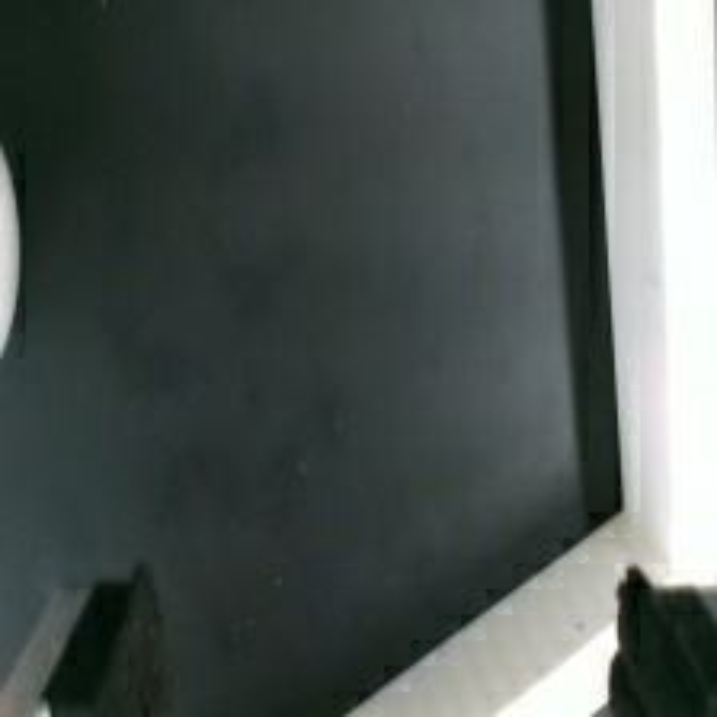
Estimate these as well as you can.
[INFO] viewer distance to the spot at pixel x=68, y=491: 168 mm.
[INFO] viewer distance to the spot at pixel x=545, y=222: 192 mm.
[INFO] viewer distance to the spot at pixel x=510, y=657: 202 mm.
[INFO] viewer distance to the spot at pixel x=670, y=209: 167 mm.
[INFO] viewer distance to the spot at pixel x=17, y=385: 159 mm.
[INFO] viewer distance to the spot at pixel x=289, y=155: 166 mm.
